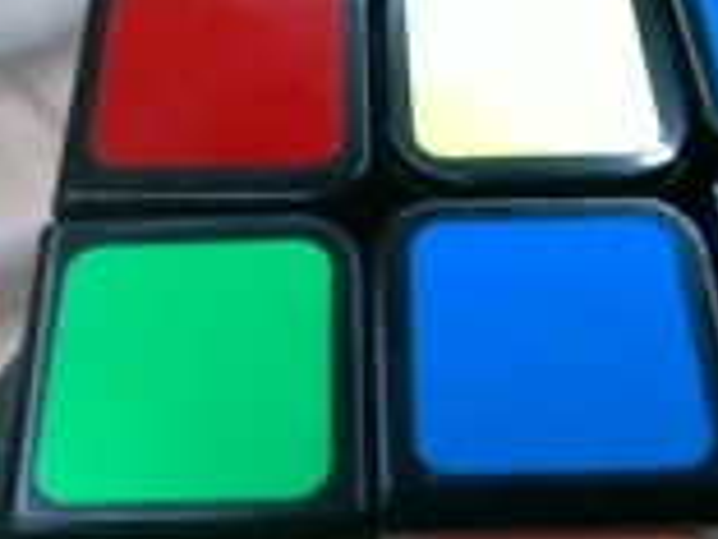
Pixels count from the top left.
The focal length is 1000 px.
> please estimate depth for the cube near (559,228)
6.5 centimetres or so.
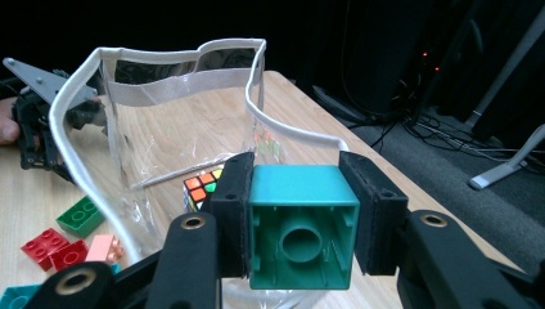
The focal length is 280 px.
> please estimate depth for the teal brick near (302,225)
8.6 centimetres or so.
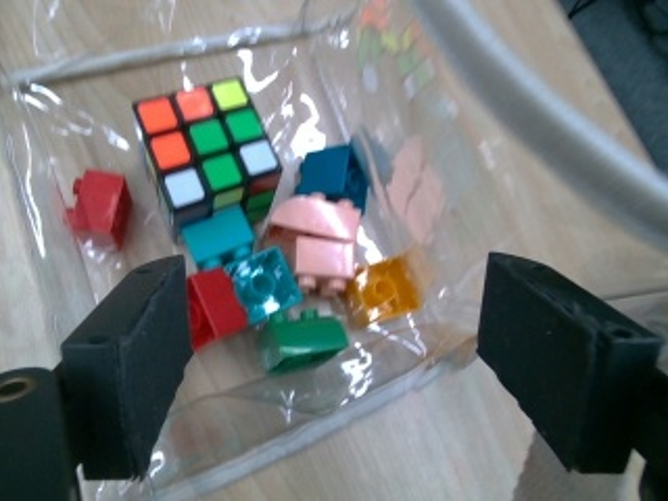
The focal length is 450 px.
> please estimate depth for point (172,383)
8.5 centimetres or so.
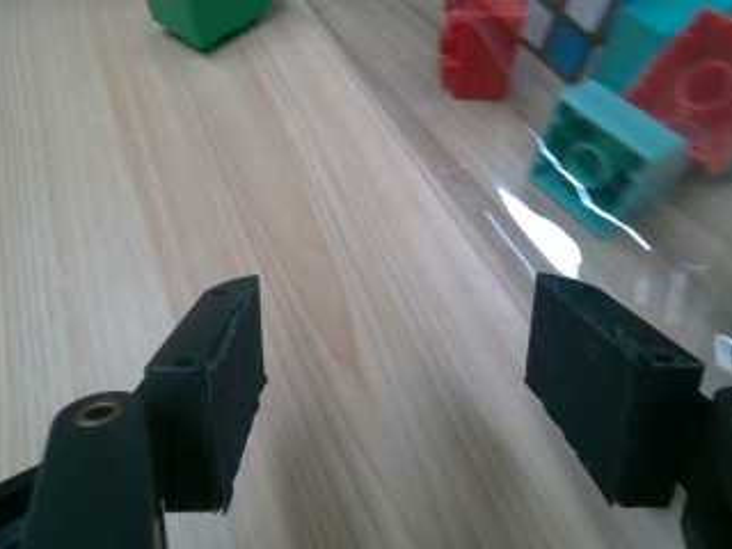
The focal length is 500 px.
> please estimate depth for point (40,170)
16.1 centimetres or so.
